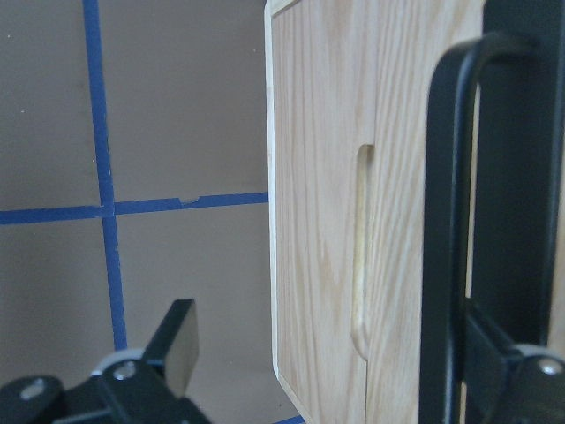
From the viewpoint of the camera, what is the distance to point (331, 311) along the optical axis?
27.3 centimetres

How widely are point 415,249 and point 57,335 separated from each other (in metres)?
0.281

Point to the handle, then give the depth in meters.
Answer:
(450, 222), 0.126 meters

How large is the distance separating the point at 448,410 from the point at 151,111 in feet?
0.914

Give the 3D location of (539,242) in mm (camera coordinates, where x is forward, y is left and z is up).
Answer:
(132, -80, -10)

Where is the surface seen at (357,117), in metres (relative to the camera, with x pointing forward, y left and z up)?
(0.227, -0.037, 0.051)

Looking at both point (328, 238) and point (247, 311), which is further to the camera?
point (247, 311)

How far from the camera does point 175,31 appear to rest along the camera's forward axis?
31.1 centimetres

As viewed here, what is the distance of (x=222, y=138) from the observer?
1.118ft

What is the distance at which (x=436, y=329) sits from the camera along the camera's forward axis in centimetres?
13.4

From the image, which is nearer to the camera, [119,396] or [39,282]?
[119,396]

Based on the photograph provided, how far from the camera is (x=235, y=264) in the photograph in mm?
367

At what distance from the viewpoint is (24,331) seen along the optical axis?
0.311m

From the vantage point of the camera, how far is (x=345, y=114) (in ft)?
0.779

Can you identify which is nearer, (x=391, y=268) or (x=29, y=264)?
(x=391, y=268)

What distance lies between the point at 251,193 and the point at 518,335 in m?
0.253

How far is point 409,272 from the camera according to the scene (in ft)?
0.663

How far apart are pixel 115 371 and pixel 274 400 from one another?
348 mm
